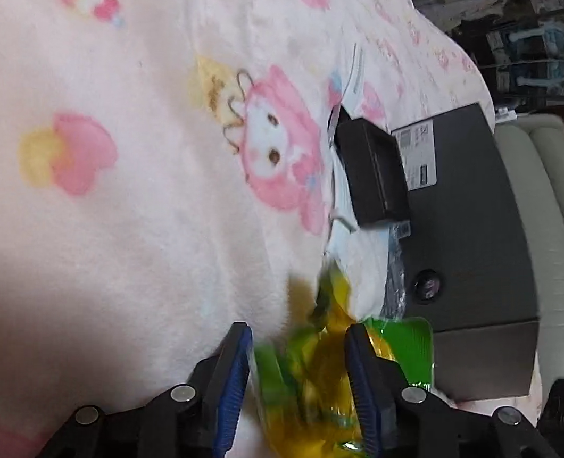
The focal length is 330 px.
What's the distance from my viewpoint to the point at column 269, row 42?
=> about 16 centimetres
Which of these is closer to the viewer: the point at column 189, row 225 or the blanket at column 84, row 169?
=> the blanket at column 84, row 169
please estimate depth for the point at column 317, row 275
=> about 15 centimetres
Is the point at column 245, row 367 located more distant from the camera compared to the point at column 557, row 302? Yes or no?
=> no
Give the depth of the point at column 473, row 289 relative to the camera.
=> about 18 centimetres
